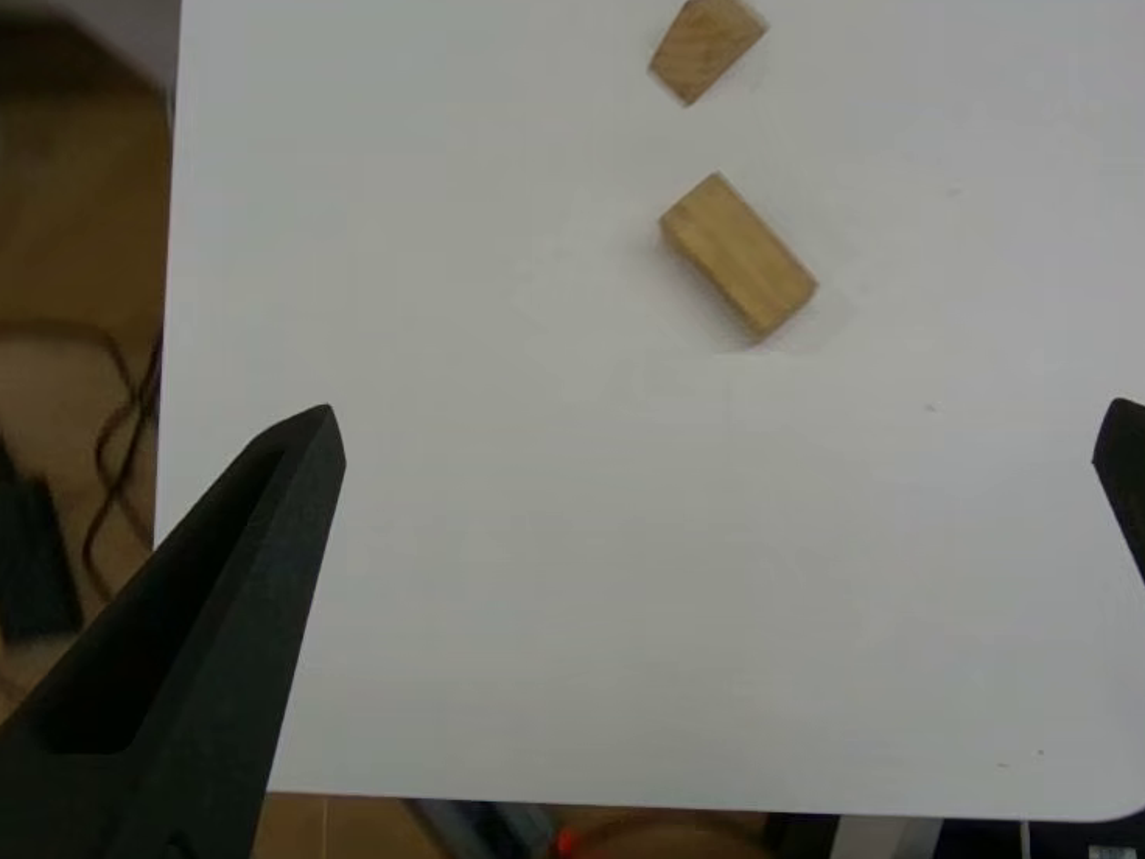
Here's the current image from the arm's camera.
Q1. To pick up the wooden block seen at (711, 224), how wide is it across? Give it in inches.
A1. approximately 1.2 inches

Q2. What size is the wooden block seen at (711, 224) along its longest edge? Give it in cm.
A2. approximately 6.1 centimetres

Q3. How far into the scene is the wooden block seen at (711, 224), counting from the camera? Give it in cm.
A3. approximately 38.3 centimetres

